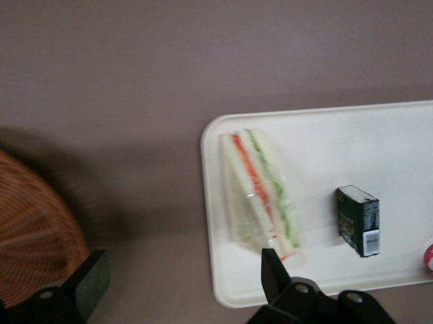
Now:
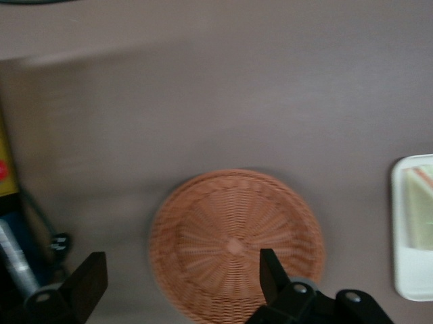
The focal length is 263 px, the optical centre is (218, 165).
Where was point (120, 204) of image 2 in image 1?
out of view
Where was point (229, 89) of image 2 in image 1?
out of view
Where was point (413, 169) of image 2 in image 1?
[230, 135]
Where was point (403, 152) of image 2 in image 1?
[218, 111]
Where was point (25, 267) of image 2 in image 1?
out of view
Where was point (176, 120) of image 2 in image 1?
out of view
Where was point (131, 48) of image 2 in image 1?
out of view
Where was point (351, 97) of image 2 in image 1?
[137, 16]
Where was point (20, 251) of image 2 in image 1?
out of view
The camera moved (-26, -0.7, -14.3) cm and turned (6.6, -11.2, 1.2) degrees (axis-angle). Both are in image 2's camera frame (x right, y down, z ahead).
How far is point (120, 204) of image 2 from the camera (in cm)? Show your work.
Match in image 1: out of view, so can't triangulate
Depth: about 51.1 cm
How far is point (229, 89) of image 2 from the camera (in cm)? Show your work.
Match in image 1: out of view, so can't triangulate
Depth: about 46.5 cm
